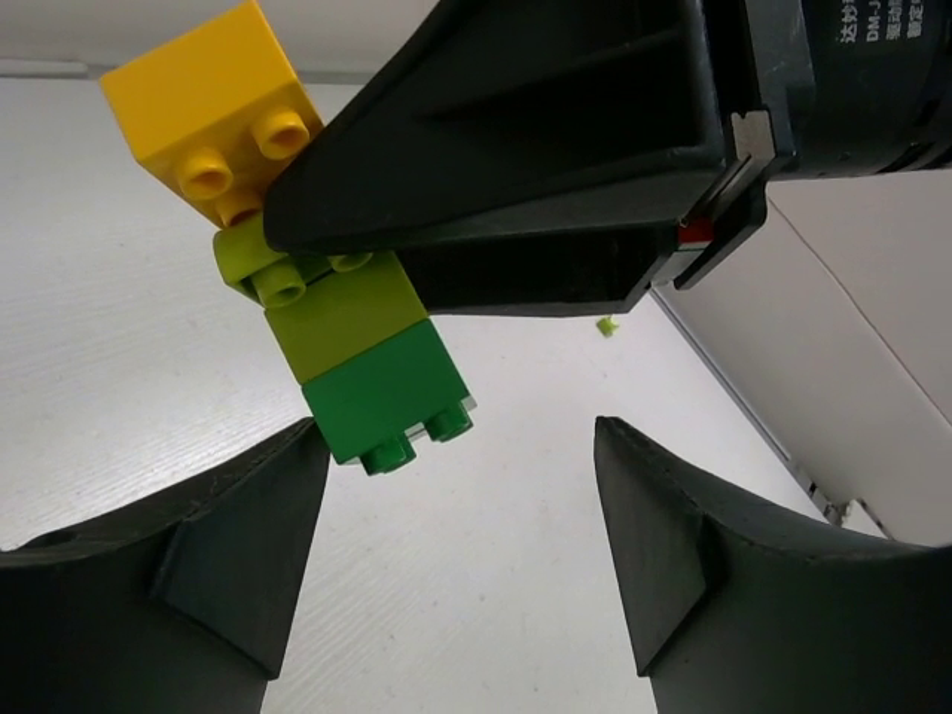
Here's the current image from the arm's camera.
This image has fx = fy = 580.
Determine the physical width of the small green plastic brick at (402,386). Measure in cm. About 1.9 cm, judging by the image.
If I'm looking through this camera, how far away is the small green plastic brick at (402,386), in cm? It's 12.0 cm away.
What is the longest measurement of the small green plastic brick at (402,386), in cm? Approximately 3.0 cm.
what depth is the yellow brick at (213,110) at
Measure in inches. Its depth is about 3.9 in.
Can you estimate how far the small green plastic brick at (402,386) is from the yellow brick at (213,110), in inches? Looks like 2.4 in.
